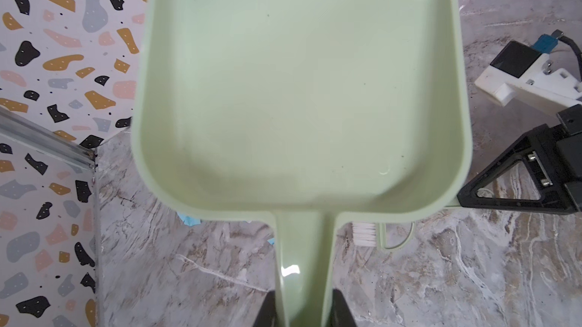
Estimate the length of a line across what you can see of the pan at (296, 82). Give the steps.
Actual span ≈ 11.4 cm
Opposite edges: (132, 148), (467, 172)
Span in the image = sqrt((467 - 132)^2 + (172 - 148)^2) = 336 px
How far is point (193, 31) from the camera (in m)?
0.11
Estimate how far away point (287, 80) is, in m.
0.11
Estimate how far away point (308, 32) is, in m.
0.12
